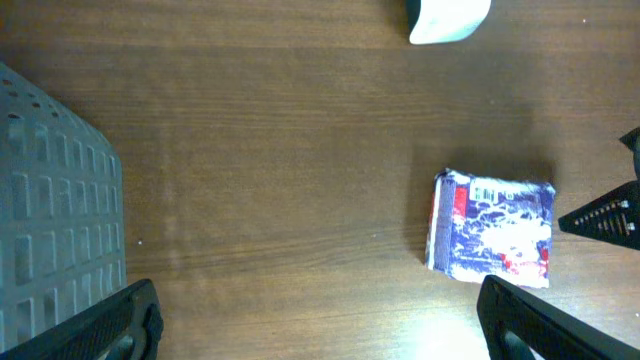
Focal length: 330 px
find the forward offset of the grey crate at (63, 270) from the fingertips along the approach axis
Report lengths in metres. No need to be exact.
0.11

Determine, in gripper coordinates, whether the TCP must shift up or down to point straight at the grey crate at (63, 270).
down

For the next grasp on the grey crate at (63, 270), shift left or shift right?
left

